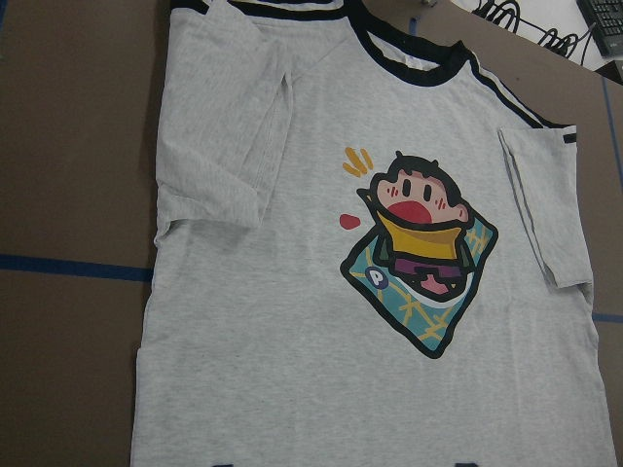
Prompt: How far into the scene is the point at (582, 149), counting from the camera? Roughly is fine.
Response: 658 mm

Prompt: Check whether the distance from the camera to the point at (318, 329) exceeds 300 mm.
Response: Yes

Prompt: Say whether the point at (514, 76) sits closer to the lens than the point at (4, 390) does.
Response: No

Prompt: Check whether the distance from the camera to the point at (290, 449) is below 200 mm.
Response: No

